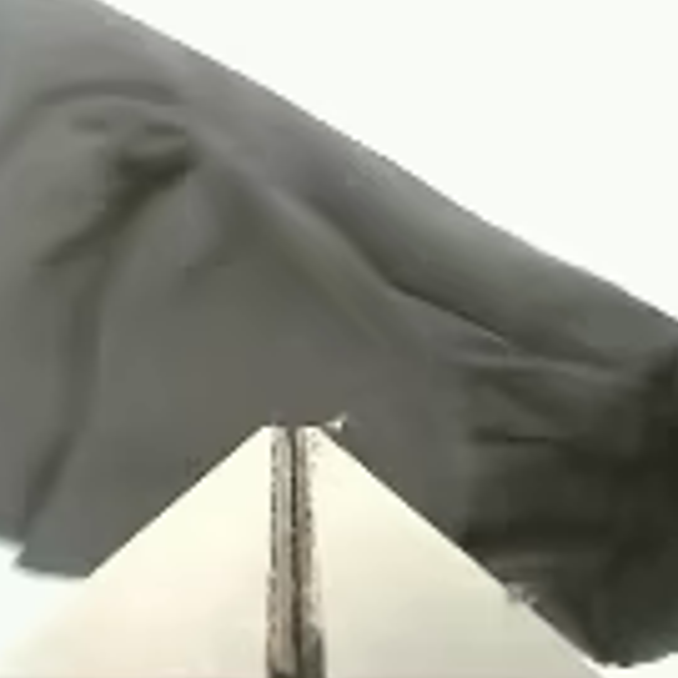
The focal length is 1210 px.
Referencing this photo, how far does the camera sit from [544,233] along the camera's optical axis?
508 millimetres

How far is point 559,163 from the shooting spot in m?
0.51

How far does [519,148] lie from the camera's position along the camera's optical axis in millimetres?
497

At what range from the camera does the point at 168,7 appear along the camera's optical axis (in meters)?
0.40

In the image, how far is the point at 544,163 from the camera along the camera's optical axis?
1.657ft

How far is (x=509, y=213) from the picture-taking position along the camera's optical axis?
0.50 meters

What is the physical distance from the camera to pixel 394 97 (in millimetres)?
458

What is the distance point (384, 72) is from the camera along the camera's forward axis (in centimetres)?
45.4

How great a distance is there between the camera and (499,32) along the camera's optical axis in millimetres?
487

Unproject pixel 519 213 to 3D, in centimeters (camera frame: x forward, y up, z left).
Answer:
(49.9, 5.2, -7.5)
